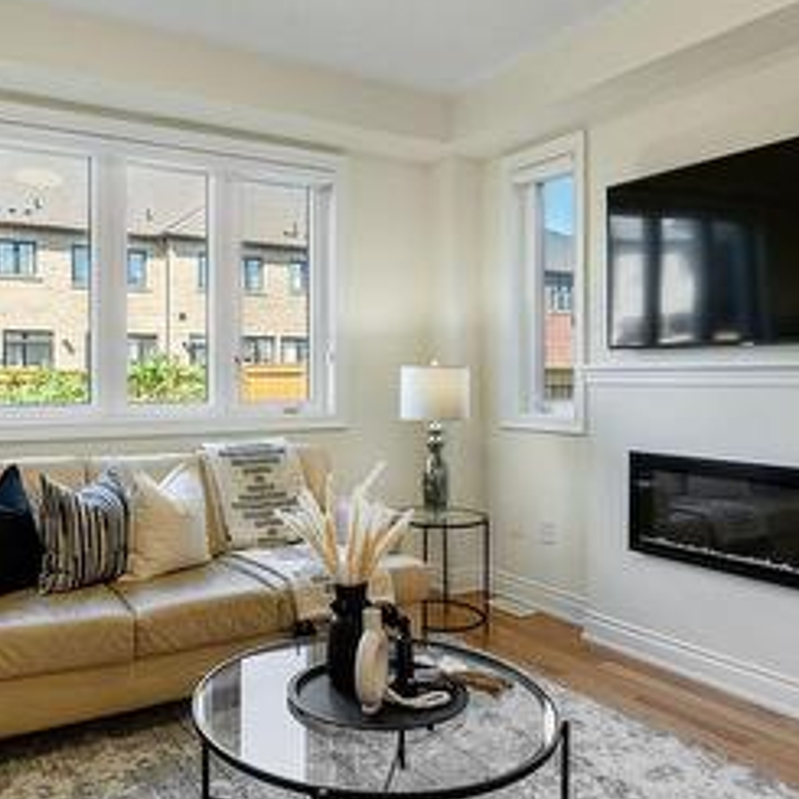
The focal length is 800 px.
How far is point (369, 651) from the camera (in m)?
1.850
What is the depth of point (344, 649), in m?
1.998
